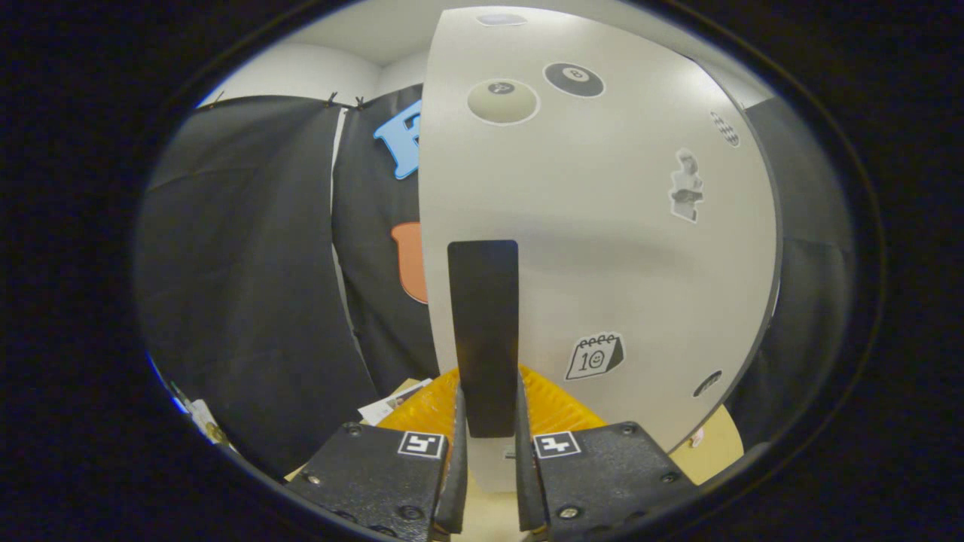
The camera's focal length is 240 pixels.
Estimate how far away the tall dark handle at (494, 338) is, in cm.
12.6
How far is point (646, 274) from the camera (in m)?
0.157
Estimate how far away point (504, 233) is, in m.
0.150
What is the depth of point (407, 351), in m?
0.941
